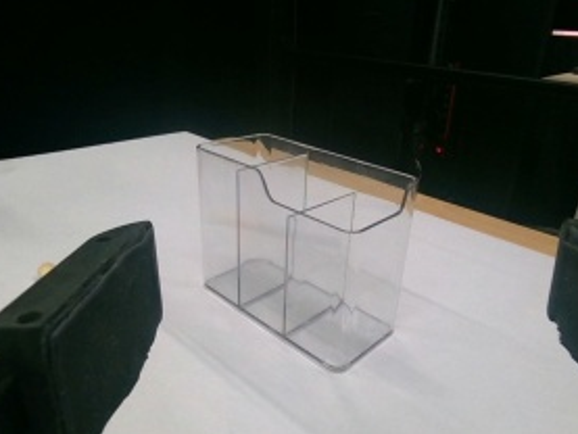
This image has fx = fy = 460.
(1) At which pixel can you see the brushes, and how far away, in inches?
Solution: no brushes in this image
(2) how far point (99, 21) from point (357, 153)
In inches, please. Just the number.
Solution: 39.4
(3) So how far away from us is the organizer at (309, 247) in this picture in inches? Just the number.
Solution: 9.2
